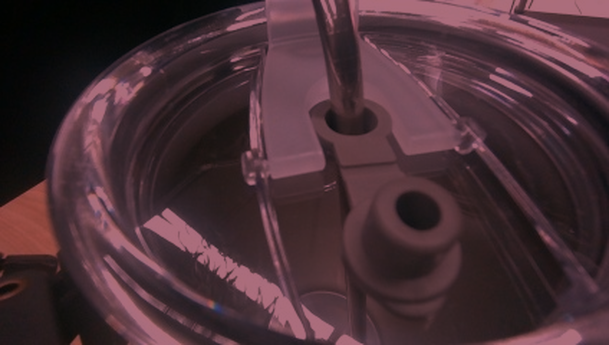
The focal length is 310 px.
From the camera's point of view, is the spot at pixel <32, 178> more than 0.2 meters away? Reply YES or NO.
YES

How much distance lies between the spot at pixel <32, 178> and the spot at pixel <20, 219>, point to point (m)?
About 0.107 meters

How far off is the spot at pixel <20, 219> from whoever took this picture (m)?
About 0.414 meters

